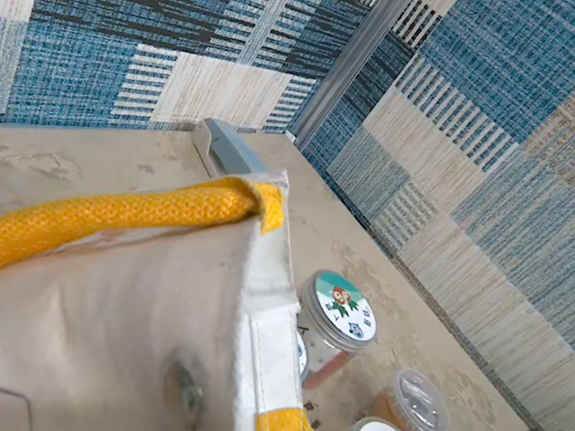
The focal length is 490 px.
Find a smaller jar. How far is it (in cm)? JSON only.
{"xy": [406, 402], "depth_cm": 47.0}
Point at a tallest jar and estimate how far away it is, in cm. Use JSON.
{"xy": [334, 314], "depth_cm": 47.3}
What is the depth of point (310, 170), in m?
0.87
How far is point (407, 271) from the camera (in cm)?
81.3
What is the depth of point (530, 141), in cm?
67.5
